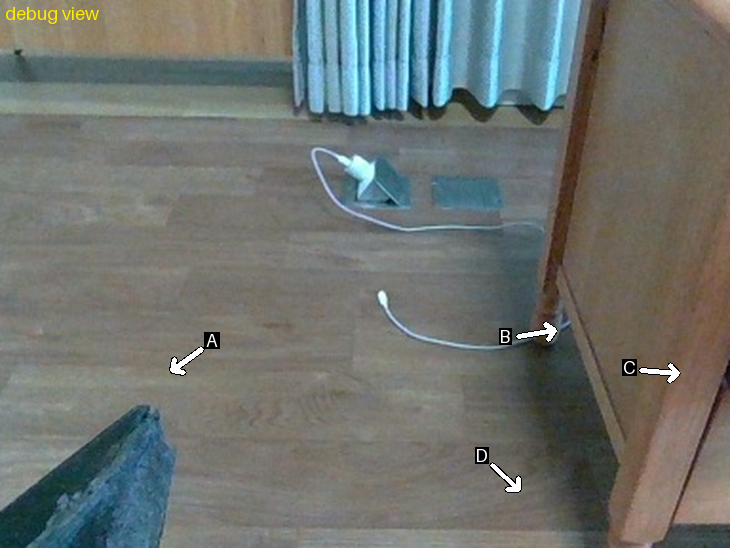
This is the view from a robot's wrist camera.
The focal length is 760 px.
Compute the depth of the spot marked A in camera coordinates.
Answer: 93.2 cm
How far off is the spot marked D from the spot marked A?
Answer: 43.6 cm
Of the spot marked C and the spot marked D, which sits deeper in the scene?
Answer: the spot marked D
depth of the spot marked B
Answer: 96.3 cm
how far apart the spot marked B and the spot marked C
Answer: 46.2 cm
